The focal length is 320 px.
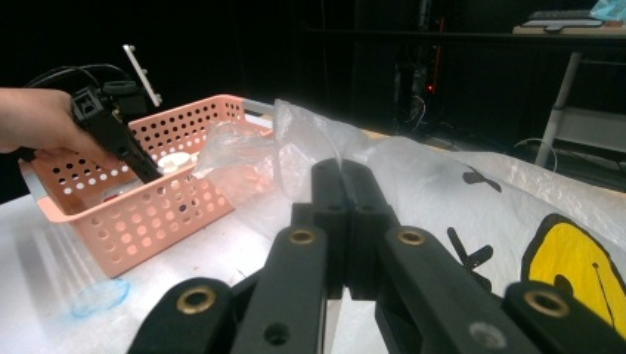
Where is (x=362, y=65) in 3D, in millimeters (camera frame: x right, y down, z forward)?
(218, -485, 1396)

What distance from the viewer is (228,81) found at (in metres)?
1.43

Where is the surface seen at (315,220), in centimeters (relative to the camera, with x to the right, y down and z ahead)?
(0.1, 1.1, 8.0)

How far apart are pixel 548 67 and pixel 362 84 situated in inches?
31.69

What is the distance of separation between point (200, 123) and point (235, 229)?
0.25 metres

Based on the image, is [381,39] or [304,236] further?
[381,39]

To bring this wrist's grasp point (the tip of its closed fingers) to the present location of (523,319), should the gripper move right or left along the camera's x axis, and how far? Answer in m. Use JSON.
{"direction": "right", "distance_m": 0.027}

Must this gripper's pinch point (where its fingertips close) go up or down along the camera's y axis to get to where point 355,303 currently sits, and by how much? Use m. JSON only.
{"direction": "down", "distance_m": 0.096}

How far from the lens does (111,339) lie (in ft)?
0.84

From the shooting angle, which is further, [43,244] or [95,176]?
[95,176]

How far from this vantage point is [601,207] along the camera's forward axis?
0.31m

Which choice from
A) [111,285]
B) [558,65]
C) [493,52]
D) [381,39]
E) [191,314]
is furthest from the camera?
[493,52]

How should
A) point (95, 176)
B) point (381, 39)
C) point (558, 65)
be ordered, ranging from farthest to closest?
point (558, 65) → point (381, 39) → point (95, 176)

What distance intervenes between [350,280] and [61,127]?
38.1 cm

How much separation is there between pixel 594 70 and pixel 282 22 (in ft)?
4.25

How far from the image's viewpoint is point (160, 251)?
0.34 metres

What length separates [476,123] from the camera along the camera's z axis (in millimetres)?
1734

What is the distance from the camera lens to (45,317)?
280 millimetres

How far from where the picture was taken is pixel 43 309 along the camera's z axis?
28.9 cm

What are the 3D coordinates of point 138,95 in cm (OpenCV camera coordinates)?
(-20.6, -9.7, 37.8)

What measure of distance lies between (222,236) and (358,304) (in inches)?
6.68

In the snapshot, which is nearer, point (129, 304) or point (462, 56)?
point (129, 304)

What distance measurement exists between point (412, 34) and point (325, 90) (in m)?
0.53

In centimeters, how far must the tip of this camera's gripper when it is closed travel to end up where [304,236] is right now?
4.1

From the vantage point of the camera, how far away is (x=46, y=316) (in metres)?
0.28

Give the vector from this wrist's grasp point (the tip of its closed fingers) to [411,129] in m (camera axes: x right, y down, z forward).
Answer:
(0.576, -0.290, 1.789)

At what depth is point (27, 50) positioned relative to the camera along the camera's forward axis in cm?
87.8
